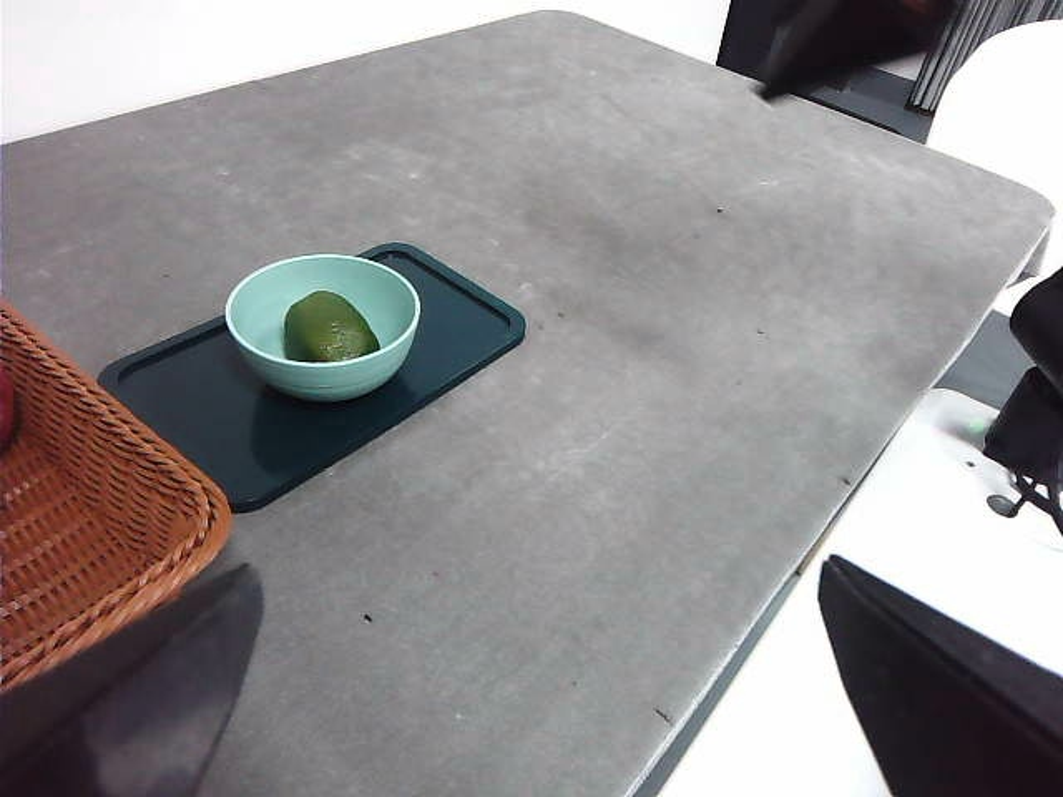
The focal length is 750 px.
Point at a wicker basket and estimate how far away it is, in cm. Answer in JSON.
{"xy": [83, 515], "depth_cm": 41.3}
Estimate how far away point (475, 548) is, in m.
0.43
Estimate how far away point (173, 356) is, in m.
0.53
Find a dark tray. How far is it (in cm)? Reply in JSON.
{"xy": [449, 324], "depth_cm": 58.3}
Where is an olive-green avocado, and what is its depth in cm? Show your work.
Location: (329, 327)
Opposite edges: (284, 326), (367, 326)
Size in the image = 367 − 284 = 83 px
Real size ≈ 5.4 cm
Distance = focal length × real size ÷ size in the image = 750 × 5.4 ÷ 83 = 48.8 cm
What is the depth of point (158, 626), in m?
0.10
